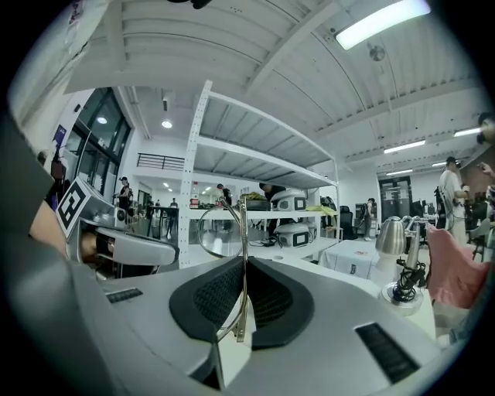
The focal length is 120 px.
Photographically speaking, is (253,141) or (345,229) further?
(345,229)

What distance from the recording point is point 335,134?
2258mm

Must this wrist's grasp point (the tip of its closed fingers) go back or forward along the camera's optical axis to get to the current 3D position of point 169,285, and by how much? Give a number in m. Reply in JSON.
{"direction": "back", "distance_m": 0.058}

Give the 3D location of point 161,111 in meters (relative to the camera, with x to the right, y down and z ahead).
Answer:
(-3.439, -3.425, 3.365)

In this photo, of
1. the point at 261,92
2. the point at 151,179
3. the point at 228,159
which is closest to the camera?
the point at 228,159

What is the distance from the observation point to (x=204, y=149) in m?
0.72

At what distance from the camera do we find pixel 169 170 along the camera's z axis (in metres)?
5.50

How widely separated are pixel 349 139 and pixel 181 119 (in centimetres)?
602.0

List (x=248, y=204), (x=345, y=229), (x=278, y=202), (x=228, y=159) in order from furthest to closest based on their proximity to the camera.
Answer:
(x=345, y=229), (x=278, y=202), (x=248, y=204), (x=228, y=159)

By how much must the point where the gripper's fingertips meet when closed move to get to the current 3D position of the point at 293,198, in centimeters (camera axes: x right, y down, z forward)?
(48.5, -4.7, 106.5)

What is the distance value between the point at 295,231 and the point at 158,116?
6234 mm

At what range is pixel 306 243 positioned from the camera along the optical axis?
1.20 meters

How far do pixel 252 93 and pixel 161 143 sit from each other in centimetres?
620.3

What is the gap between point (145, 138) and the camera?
183.55 inches

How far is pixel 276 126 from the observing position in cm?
102.0

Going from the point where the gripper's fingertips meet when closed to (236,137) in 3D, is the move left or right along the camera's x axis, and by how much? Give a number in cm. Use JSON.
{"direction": "left", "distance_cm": 11.6}

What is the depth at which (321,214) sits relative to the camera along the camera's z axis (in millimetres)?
1163

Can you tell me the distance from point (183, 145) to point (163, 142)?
108.7 centimetres

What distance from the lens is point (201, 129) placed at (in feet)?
3.57

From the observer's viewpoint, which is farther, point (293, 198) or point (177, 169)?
point (177, 169)

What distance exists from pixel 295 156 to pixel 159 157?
6.71 metres

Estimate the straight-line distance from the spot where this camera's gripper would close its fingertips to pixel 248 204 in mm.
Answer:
1021

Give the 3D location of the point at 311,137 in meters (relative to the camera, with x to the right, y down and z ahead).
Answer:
(1.563, -1.475, 2.444)

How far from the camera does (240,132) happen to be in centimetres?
115.7

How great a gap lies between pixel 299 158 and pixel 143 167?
280.47 inches

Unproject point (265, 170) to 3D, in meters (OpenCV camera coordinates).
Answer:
(0.182, -0.279, 1.163)

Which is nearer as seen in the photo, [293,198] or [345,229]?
[293,198]
